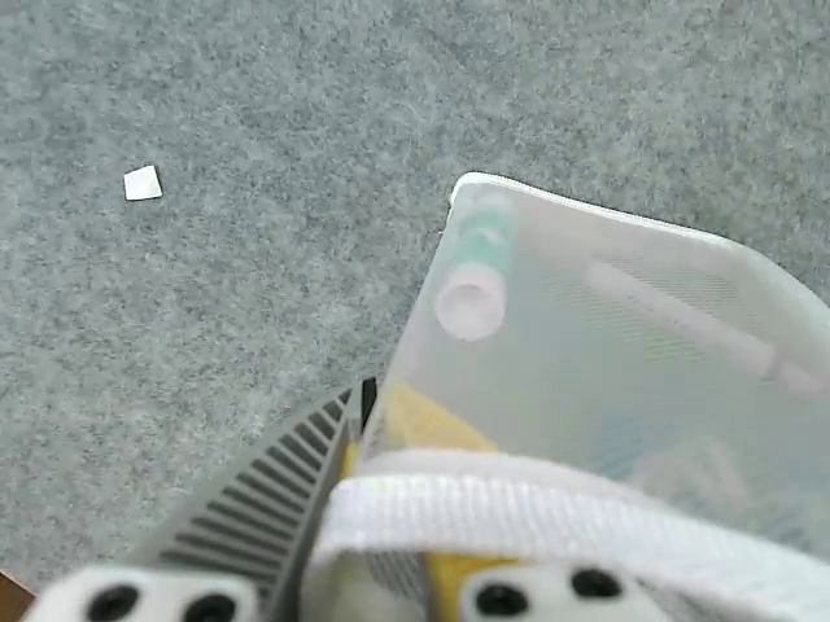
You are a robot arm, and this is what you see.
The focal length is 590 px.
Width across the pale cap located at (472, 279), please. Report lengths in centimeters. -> 2.1 centimeters
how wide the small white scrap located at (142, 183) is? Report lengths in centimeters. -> 1.5 centimeters
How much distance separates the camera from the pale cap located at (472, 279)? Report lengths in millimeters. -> 178 millimeters
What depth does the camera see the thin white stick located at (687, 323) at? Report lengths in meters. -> 0.189 meters
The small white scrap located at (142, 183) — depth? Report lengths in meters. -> 0.233 meters
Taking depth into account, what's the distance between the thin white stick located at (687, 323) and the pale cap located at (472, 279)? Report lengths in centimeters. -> 7.2 centimeters
